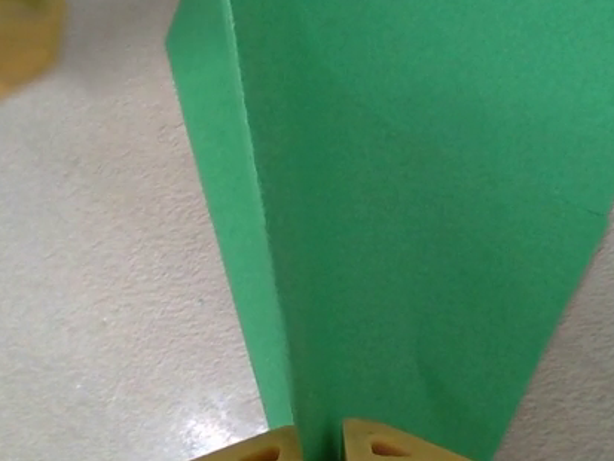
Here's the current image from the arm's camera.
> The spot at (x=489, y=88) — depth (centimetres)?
10.0 centimetres
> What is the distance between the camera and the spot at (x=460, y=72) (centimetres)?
10.3 centimetres
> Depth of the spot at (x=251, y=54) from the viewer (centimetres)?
12.1 centimetres
